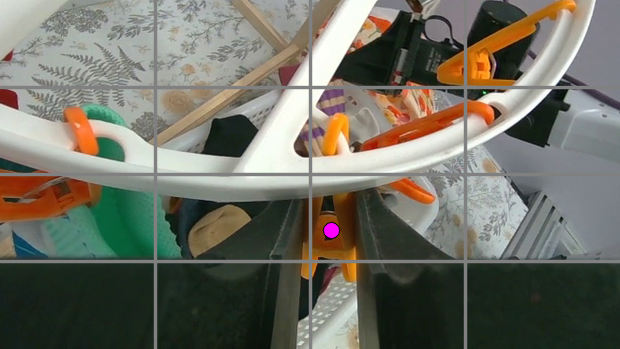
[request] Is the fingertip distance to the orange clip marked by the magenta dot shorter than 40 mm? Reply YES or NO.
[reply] YES
